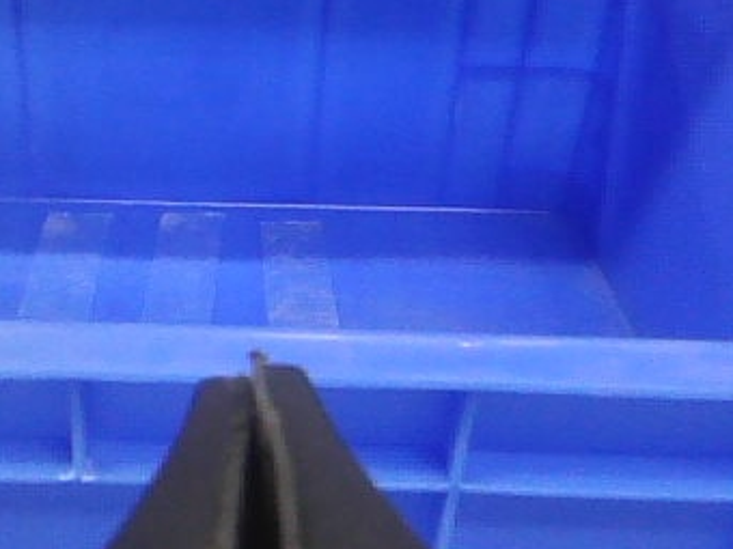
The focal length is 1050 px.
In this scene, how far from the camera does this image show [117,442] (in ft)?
0.597

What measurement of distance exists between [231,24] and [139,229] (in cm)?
10.1

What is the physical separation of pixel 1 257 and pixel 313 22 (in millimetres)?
167

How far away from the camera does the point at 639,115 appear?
0.439 metres

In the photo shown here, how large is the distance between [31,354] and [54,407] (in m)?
0.014

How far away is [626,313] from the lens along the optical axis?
0.447 metres

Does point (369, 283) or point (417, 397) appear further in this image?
point (369, 283)

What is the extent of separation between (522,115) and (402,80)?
0.058 meters

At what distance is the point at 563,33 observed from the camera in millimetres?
460

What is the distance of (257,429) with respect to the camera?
10.0 centimetres

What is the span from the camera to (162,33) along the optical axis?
436 mm

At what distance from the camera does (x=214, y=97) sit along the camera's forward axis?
0.454 meters

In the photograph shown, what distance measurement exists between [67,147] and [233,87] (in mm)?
80

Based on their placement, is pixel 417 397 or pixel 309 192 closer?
pixel 417 397

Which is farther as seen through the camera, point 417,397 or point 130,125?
point 130,125

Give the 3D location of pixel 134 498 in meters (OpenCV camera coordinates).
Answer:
(-0.041, 0.040, 0.189)

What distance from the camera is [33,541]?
0.640 ft

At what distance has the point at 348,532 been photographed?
0.084m

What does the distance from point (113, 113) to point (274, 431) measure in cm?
37.8

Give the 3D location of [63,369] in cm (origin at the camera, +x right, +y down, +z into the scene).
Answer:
(-4.8, 1.5, 16.4)

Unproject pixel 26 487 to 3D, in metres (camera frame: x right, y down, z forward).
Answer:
(-0.060, 0.038, 0.187)
